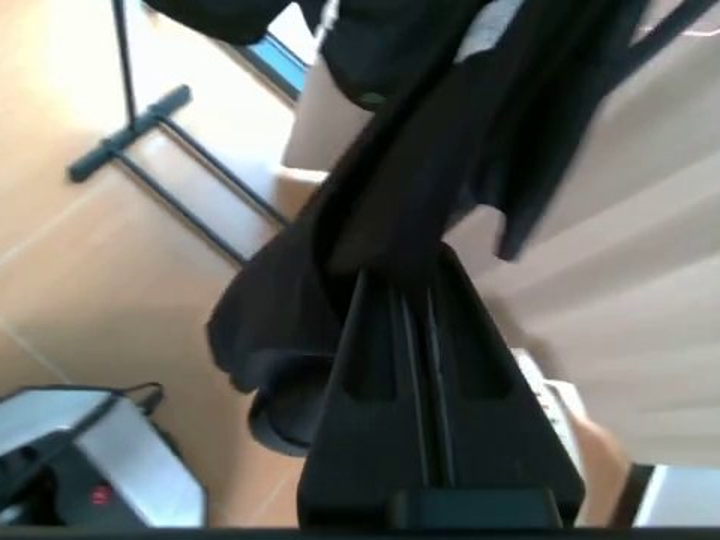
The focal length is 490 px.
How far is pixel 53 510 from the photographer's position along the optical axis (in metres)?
0.819

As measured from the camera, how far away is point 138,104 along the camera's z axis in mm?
1361

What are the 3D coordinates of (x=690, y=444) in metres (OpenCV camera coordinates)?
(0.867, 0.458, 1.234)

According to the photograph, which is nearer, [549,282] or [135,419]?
[135,419]

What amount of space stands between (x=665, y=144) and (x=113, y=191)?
1244 millimetres

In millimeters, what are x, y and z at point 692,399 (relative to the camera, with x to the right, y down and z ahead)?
(777, 303, 1102)

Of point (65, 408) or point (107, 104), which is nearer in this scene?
point (65, 408)

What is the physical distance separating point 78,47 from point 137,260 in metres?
0.670

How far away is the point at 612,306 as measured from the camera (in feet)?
3.402

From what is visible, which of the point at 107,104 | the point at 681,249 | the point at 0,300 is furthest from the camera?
the point at 107,104

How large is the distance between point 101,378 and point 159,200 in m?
0.480

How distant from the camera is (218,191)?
4.489 feet

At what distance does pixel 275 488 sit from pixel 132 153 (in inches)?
37.45

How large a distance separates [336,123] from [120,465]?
863 millimetres

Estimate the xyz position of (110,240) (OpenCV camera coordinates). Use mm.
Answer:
(-630, -73, 1236)

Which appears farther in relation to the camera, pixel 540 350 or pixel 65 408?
pixel 540 350

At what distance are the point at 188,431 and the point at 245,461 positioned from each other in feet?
0.501

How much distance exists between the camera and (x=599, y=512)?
1413mm

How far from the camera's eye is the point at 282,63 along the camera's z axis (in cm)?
150.4

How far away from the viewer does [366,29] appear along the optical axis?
0.664m

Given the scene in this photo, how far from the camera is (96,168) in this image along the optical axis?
1278 mm

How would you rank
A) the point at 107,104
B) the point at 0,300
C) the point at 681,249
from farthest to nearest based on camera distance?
the point at 107,104 > the point at 0,300 > the point at 681,249

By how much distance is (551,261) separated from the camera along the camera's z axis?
1072mm
